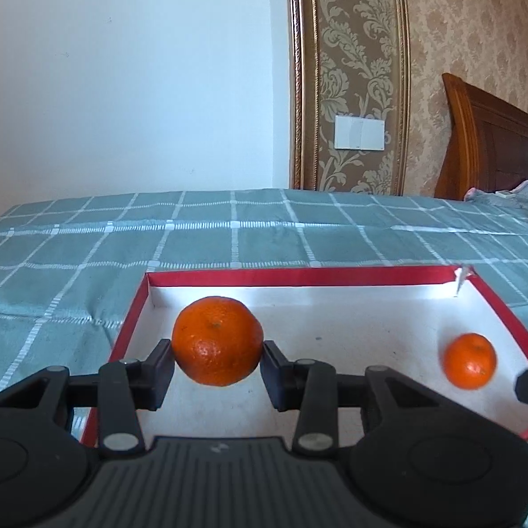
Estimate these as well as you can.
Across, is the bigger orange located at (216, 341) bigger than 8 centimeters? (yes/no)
No.
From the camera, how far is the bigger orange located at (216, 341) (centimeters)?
13.0 centimeters.
